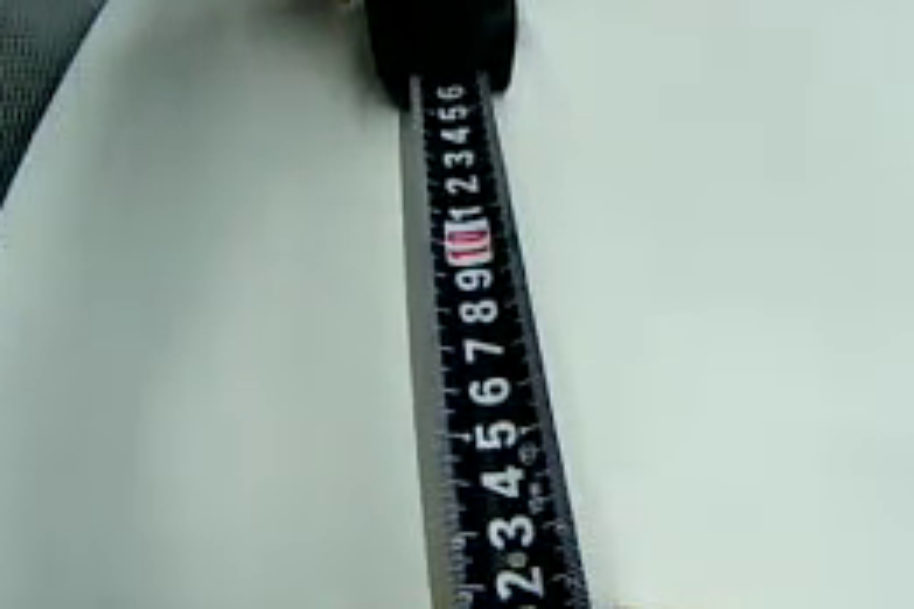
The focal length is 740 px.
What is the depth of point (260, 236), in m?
0.192
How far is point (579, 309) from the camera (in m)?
0.172
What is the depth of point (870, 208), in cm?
19.0
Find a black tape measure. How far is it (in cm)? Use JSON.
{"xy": [509, 530], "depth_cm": 13.0}
